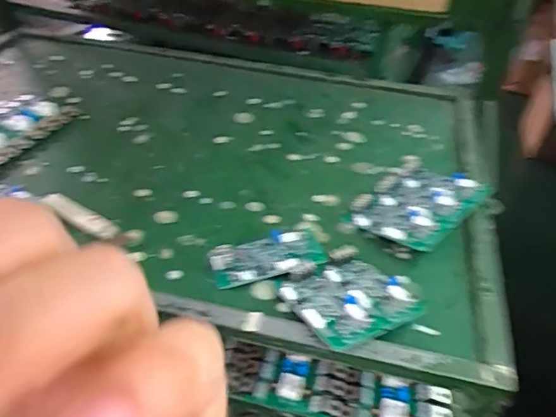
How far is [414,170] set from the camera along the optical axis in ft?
1.966

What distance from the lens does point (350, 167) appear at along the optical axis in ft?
2.066

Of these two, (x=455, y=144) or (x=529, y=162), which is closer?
(x=455, y=144)

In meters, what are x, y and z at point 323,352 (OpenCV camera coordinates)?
(0.038, 0.123, 0.404)

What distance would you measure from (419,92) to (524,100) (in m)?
1.685

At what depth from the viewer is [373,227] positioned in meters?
0.518

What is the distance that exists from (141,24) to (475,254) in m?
0.788

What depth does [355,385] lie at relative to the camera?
1.623 feet

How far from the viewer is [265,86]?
785 mm

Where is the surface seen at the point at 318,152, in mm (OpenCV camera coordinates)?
(54, -76, 645)

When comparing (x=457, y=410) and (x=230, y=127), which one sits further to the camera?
(x=230, y=127)

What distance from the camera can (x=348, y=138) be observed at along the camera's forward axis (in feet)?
2.206

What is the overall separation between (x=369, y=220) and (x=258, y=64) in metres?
0.442

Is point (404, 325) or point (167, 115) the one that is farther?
point (167, 115)

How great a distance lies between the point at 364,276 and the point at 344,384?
0.121 m

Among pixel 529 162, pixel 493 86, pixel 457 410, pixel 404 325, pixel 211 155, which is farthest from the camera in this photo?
pixel 529 162

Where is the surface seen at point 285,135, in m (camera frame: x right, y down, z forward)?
(0.011, -0.104, 0.676)

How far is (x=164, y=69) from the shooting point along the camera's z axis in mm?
840

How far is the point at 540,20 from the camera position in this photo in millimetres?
1987

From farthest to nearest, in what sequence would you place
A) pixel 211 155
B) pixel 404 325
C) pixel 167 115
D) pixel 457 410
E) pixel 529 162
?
pixel 529 162
pixel 167 115
pixel 211 155
pixel 457 410
pixel 404 325

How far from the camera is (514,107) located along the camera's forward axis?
2201mm

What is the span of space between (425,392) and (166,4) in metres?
0.805

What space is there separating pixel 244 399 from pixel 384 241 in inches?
8.66
